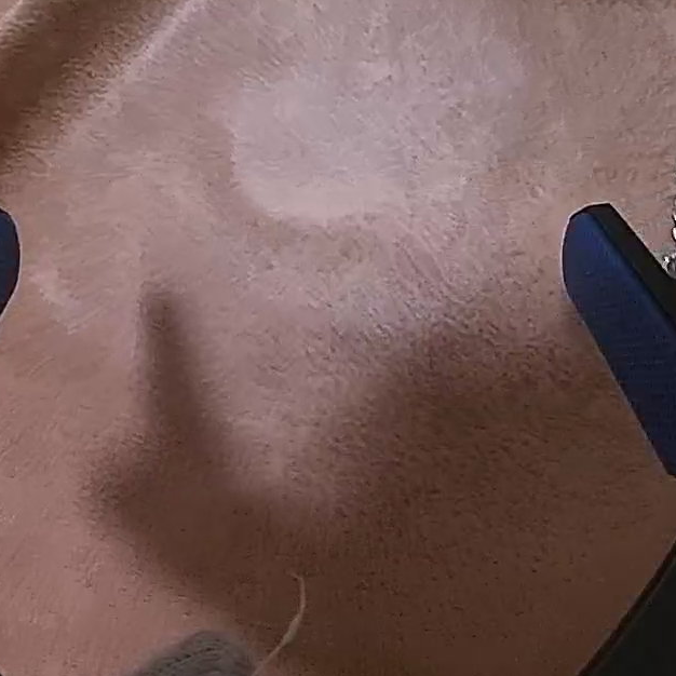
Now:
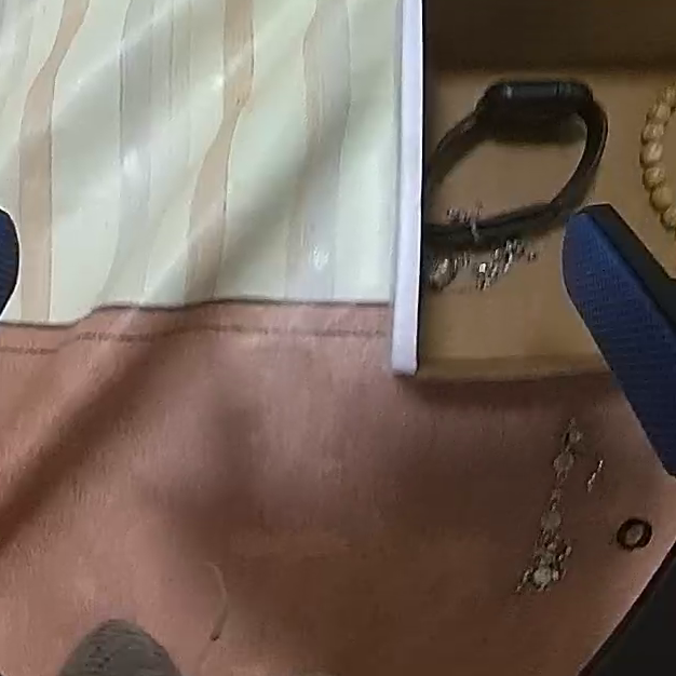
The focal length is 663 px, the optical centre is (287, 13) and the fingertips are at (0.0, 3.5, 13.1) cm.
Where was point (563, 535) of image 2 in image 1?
out of view
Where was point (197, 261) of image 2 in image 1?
out of view
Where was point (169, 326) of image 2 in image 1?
out of view
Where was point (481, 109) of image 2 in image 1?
out of view
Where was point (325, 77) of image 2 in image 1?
out of view
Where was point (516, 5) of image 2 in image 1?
out of view
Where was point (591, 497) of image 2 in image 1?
out of view
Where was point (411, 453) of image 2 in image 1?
[492, 51]
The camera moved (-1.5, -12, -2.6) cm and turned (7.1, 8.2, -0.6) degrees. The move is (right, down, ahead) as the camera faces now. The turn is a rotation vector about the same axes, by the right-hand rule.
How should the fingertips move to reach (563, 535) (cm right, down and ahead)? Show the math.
In image 1: out of view, so can't triangulate
Estimated depth ≈ 16.2 cm
Right of the camera ≈ 9.6 cm
Down from the camera ≈ 18.2 cm
Offset = (right, down, depth) − fingertips = (9.6, 18.2, 16.2) − (0.0, 3.5, 13.1) = (9.6, 14.7, 3.1) cm
Would closing now pinch that exact spot? no
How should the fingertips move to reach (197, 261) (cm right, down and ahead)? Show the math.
In image 1: out of view, so can't triangulate
Estimated depth ≈ 21.0 cm
Right of the camera ≈ -3.0 cm
Down from the camera ≈ 8.3 cm
Offset = (right, down, depth) − fingertips = (-3.0, 8.3, 21.0) − (0.0, 3.5, 13.1) = (-3.0, 4.8, 7.9) cm
Would closing now pinch that exact spot? no
